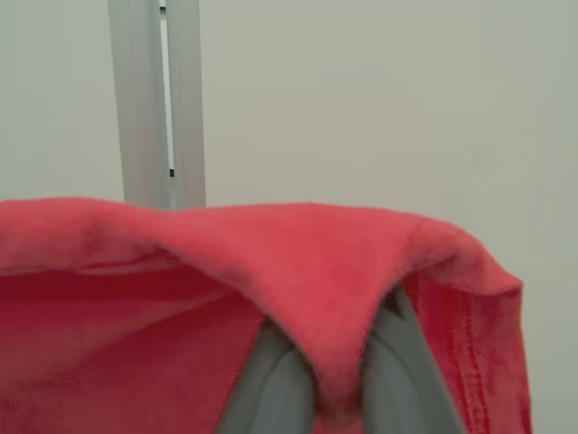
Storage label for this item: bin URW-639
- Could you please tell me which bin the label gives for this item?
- The label gives bin URW-639.
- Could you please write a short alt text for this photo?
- A gripper holds up a piece of red fabric in front of a pale wall.
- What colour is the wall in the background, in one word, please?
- White
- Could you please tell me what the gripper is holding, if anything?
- A piece of red fabric
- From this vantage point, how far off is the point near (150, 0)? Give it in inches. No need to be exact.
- About 17 inches
